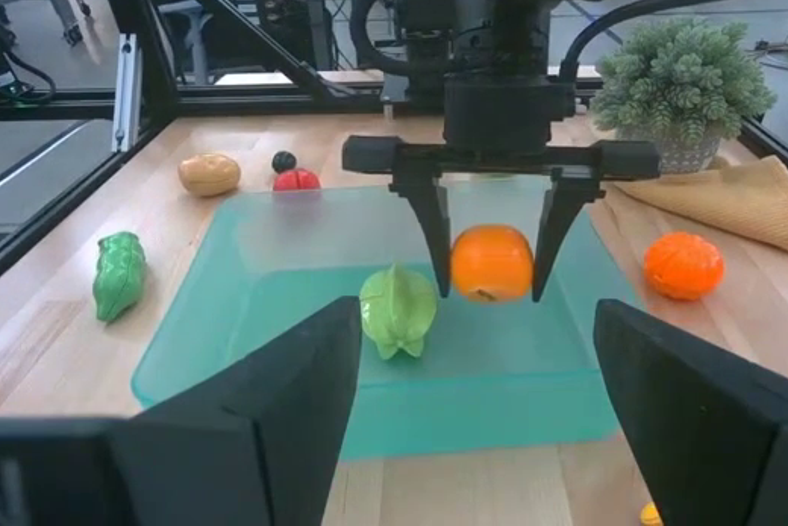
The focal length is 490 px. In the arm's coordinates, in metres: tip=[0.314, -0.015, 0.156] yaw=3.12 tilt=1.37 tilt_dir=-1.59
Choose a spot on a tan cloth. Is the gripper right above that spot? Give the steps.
Tan cloth: pixel (766, 202)
Spot straight below the gripper: below the picture
Gap right in the picture ≈ 0.268 m
Gap up in the picture ≈ 0.284 m
Picture right, in the arm's axes = (cos(yaw), sin(yaw)) = (cos(3.12), sin(3.12)) = (-1.000, 0.022)
Picture up, in the arm's axes = (-sin(yaw), cos(yaw)) = (-0.022, -1.000)
Move = gap right * picture right + gap up * picture up = 0.268 * (-1.000, 0.022) + 0.284 * (-0.022, -1.000) = (-0.274, -0.278) m
New position = tip + move = (0.314, -0.015) + (-0.274, -0.278) = (0.040, -0.293) m
Distance to move = sqrt((-0.274)^2 + (-0.278)^2) = 0.390 m
Lined up (within 0.02 m)? 0.390 >= 0.02, so no
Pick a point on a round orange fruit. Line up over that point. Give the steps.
Round orange fruit: pixel (490, 263)
Spot straight below the gripper: below the picture
Gap right in the picture ≈ 0.024 m
Gap up in the picture ≈ 0.161 m
Picture right, in the arm's axes = (cos(yaw), sin(yaw)) = (cos(3.12), sin(3.12)) = (-1.000, 0.022)
Picture up, in the arm's axes = (-sin(yaw), cos(yaw)) = (-0.022, -1.000)
Move = gap right * picture right + gap up * picture up = 0.024 * (-1.000, 0.022) + 0.161 * (-0.022, -1.000) = (-0.028, -0.160) m
New position = tip + move = (0.314, -0.015) + (-0.028, -0.160) = (0.286, -0.175) m
Distance to move = sqrt((-0.028)^2 + (-0.160)^2) = 0.162 m
Lined up before moving (within 0.02 m)? 0.162 >= 0.02, so no
